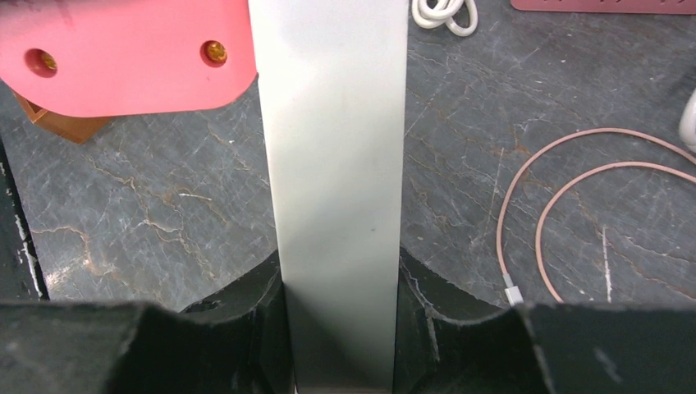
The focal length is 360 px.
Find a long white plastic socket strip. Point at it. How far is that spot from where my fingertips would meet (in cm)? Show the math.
Where the fingertips would meet: pixel (342, 238), depth ≈ 15.0 cm
Long white plastic socket strip: pixel (329, 44), depth ≈ 7.2 cm
Forward = object depth - fingertip depth = 7.2 - 15.0 = -7.8 cm
Right of the fingertips ≈ -0.2 cm
Down from the fingertips ≈ -4.8 cm
Straight-line distance = √(forward² + right² + down²) = √((-7.8)² + (-0.2)² + (-4.8)²) = 9.2 cm
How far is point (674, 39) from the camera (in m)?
0.278
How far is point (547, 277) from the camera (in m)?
0.247
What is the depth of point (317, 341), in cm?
10.2
